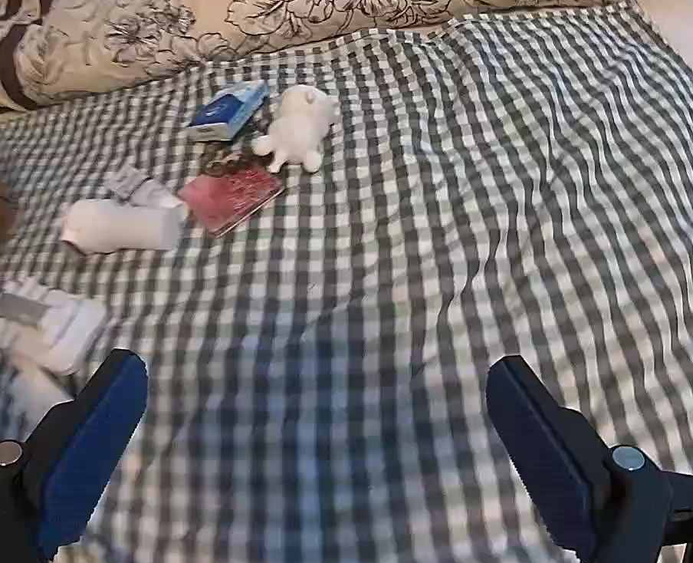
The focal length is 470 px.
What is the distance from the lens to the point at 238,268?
1.049ft

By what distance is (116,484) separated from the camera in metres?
0.241

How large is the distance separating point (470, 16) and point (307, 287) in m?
0.344

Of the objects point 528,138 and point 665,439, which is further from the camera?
point 528,138

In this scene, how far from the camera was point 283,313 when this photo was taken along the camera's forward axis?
0.967 feet

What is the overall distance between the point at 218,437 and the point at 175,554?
0.074 metres

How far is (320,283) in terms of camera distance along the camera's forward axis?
0.305 m

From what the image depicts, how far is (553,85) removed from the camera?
0.372 meters

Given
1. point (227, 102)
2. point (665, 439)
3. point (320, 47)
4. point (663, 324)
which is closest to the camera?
point (665, 439)

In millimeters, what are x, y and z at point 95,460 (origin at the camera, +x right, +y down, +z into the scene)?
(-49, 37, 80)

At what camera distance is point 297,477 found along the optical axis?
23.7 cm

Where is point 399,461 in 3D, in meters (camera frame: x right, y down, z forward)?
(0.028, 0.095, 0.236)

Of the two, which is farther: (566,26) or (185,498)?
(566,26)

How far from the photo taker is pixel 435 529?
8.34 inches

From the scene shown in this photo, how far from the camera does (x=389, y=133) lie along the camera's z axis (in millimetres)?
370

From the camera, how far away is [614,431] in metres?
0.219

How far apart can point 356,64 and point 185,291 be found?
279mm

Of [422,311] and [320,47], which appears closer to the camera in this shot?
[422,311]

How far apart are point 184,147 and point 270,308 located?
0.202 m

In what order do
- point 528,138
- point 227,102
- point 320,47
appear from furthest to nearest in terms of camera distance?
point 320,47 > point 227,102 > point 528,138

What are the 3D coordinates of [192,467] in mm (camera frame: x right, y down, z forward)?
(-85, 107, 244)

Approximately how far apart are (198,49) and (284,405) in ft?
1.308

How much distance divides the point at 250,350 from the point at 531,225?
0.654 ft
